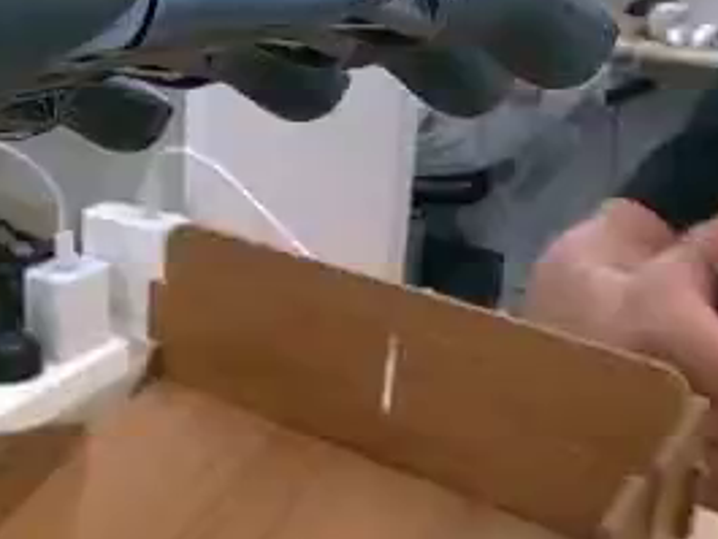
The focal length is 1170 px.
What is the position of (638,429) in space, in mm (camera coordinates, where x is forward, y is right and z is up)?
(352, 84, -49)

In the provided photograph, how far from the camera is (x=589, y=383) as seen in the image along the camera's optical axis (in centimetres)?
35.6

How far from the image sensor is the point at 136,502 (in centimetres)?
38.9

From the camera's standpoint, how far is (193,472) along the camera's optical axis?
0.400 m

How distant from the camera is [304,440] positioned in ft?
1.350

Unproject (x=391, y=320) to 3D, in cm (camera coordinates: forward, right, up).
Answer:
(38.5, 1.0, -1.8)

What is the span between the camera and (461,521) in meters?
0.380

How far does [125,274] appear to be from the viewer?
1.942 ft

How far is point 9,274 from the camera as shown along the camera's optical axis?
56.4 centimetres

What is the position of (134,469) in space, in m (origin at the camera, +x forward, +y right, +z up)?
(0.400, -0.079, -0.071)

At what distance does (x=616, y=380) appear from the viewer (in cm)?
35.2

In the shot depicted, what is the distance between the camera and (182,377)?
1.428 ft
